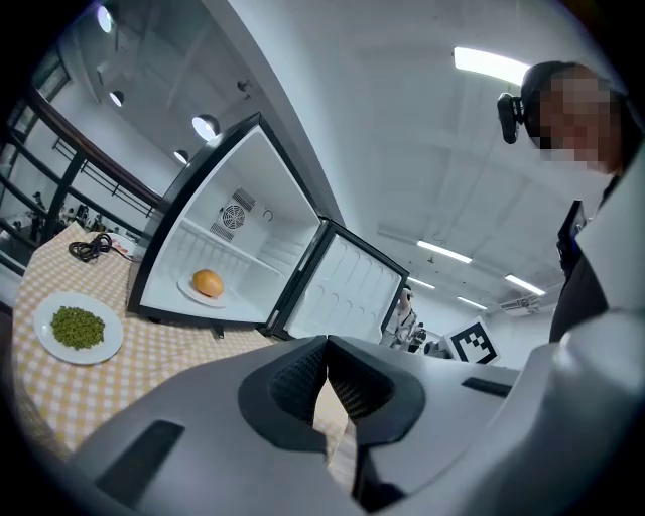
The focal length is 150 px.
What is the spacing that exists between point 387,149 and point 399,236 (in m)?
2.526

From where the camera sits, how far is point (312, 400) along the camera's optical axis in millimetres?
83

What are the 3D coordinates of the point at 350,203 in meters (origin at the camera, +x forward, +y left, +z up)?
(2.406, -0.422, 0.934)

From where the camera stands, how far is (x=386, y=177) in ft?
9.205

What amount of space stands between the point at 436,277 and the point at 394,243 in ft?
7.525

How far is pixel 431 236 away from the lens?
3508 mm

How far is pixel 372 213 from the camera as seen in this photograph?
3450 mm

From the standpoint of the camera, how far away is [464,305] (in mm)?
4572

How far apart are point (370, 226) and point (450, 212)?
1.882 meters

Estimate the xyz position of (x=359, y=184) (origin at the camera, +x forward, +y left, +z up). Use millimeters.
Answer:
(2448, -600, 1296)

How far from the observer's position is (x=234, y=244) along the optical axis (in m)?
0.521

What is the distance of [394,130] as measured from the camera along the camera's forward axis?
189.3cm

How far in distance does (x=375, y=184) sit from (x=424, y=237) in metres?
2.063

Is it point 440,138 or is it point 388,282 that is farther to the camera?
point 440,138

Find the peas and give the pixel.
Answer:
(77, 328)

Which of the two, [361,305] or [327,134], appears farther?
[327,134]

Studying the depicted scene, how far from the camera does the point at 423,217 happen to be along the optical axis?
3.164 metres

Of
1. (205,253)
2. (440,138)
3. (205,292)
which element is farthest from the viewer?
(440,138)
